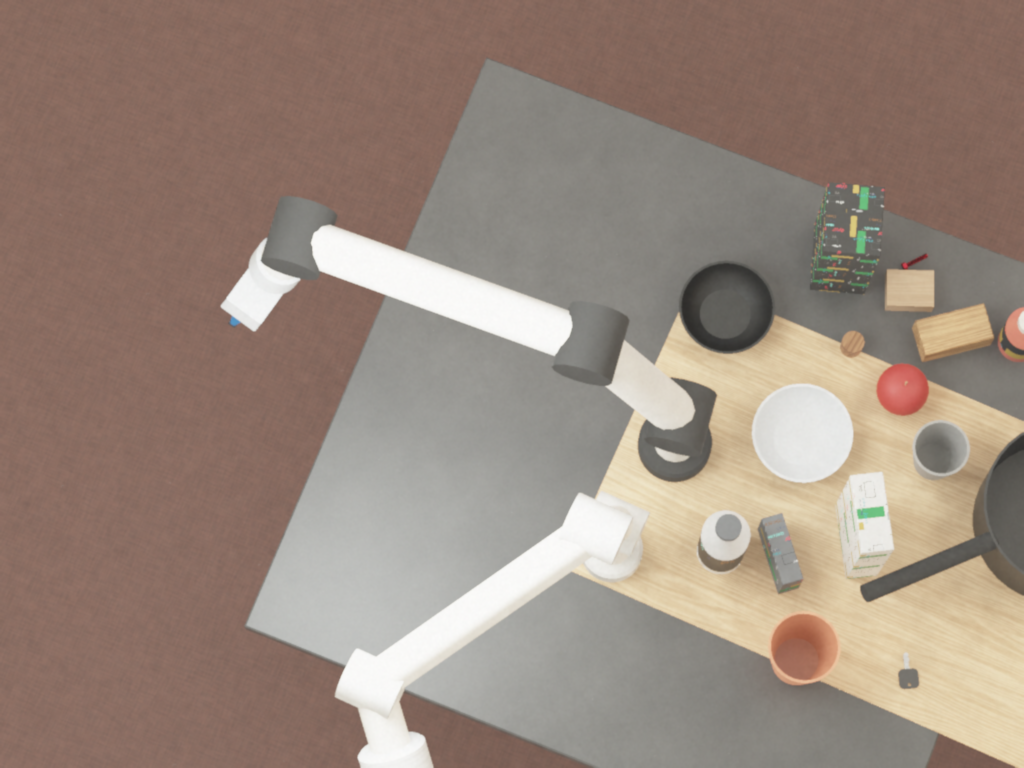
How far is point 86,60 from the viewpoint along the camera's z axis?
4695 mm

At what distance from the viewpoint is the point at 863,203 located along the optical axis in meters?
3.652

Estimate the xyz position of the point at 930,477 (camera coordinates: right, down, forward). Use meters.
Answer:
(0.495, 0.111, 3.722)

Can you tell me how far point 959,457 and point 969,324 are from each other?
0.541ft

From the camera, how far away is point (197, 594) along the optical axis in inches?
177.68

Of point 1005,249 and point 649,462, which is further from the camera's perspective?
point 1005,249

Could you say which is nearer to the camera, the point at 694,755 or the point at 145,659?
the point at 694,755

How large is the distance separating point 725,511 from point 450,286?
0.466 m

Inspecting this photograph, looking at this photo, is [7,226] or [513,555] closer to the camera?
[513,555]

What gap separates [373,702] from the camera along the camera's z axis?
3254 millimetres

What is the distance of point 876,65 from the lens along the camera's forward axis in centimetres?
469.0

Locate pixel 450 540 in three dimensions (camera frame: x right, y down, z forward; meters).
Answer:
(-0.073, 0.186, 3.744)

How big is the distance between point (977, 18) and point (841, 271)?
1114mm

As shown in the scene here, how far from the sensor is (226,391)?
4.580m

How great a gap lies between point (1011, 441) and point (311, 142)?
1407 mm

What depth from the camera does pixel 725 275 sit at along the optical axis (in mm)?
3798

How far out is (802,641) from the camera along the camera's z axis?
370.9 cm
